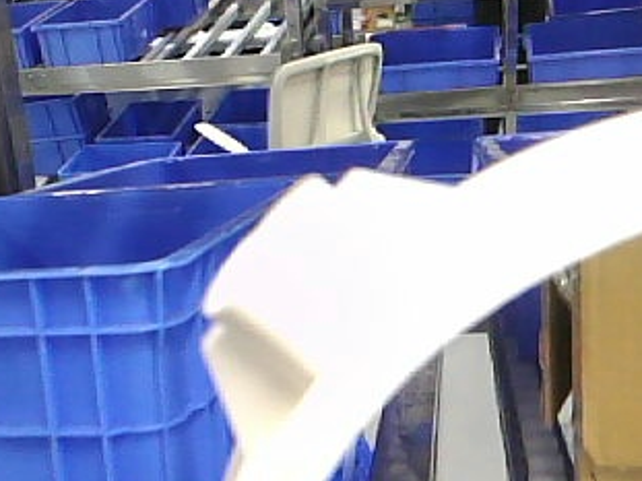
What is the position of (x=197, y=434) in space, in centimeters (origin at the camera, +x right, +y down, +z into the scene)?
(-5.8, 9.1, 46.7)

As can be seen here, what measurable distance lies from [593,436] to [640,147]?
44.4cm

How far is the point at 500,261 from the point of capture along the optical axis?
0.10 meters

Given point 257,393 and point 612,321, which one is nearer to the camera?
point 257,393

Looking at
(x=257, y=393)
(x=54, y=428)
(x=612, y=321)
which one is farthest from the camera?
(x=612, y=321)

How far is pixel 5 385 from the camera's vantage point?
1.529 feet

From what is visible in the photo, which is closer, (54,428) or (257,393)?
(257,393)

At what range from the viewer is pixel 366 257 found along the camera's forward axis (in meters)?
0.11

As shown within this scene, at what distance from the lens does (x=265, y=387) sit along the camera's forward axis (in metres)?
0.11

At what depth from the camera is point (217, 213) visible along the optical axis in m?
0.94

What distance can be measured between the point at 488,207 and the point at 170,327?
1.213ft

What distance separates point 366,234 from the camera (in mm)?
108

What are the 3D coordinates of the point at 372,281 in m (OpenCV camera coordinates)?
(0.005, 0.004, 0.104)

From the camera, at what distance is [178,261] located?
1.501 feet

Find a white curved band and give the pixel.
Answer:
(403, 257)

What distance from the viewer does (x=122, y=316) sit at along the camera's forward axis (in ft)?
1.56
